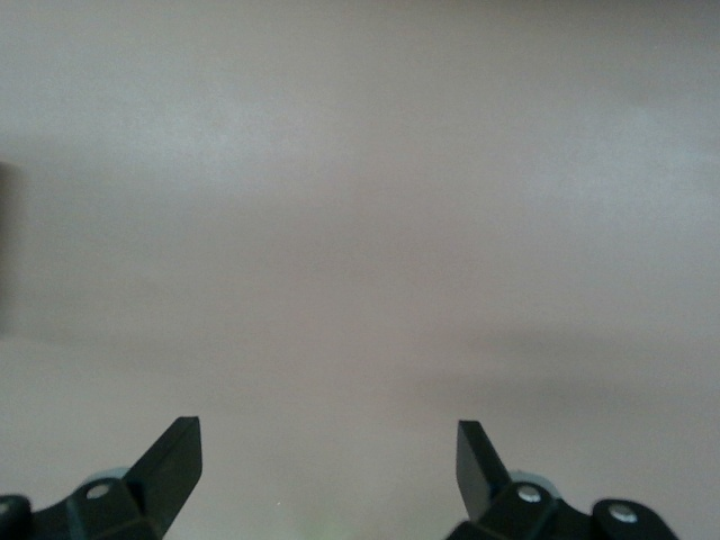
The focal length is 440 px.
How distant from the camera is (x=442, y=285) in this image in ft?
1.979

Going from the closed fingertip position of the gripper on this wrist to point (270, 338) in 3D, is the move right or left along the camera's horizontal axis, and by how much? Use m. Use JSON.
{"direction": "left", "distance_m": 0.120}

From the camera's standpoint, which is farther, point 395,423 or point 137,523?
point 395,423

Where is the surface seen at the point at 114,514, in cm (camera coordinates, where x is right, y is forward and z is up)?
(-5.8, 10.0, -5.6)

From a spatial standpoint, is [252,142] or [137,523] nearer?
[137,523]

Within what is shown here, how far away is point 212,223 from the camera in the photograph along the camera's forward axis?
1.959 ft

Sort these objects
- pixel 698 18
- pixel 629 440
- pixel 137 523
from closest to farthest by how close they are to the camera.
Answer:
pixel 137 523 < pixel 698 18 < pixel 629 440

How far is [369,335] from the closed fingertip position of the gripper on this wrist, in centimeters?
45.3

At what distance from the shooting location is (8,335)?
62.8cm

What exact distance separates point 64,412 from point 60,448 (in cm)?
6.0

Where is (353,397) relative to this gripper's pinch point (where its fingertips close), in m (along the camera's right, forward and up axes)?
(-0.002, 0.467, -0.123)

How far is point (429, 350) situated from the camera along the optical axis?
0.618 m

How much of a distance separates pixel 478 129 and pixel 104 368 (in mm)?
628

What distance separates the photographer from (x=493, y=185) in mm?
581

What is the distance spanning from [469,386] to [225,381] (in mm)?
353

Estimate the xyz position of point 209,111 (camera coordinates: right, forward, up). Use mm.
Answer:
(-203, 575, 212)

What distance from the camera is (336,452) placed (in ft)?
2.116

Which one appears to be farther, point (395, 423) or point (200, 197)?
point (395, 423)

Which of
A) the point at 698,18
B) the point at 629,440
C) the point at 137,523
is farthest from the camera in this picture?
the point at 629,440

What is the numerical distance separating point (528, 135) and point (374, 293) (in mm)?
293

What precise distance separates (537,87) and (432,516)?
632 mm

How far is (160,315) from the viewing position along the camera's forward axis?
0.618m

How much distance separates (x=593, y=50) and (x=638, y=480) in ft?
2.009

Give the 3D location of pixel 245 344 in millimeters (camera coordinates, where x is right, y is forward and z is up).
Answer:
(-167, 622, -104)

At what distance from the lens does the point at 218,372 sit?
63.0 centimetres

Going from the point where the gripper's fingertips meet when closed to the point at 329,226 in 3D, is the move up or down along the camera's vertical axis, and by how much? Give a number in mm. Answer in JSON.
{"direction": "up", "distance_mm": 121}

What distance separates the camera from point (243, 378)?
0.630 meters
